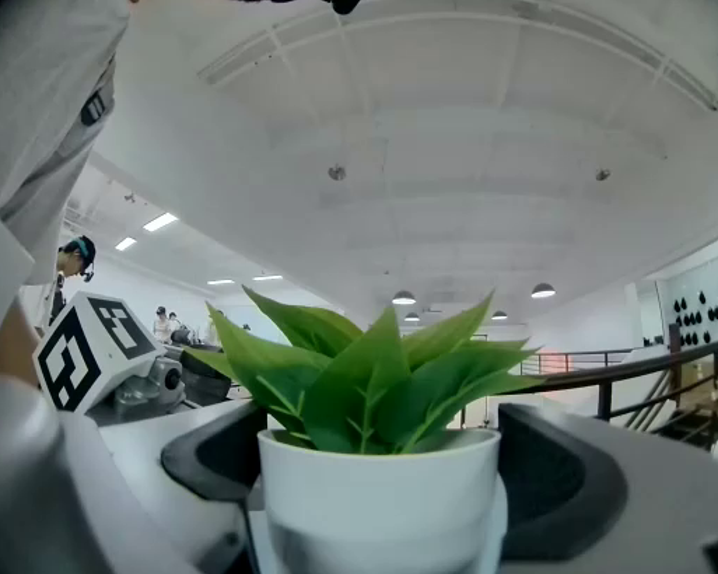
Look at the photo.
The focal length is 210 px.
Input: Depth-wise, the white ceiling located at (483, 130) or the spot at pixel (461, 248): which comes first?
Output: white ceiling located at (483, 130)
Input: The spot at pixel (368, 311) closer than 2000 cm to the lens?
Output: yes
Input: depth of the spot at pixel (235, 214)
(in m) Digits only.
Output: 2.240
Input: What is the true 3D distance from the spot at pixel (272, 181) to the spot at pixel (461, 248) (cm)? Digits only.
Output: 410.5
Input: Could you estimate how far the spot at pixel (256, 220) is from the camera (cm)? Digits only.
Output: 255.8
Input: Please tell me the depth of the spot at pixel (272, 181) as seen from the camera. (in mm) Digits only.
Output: 2649
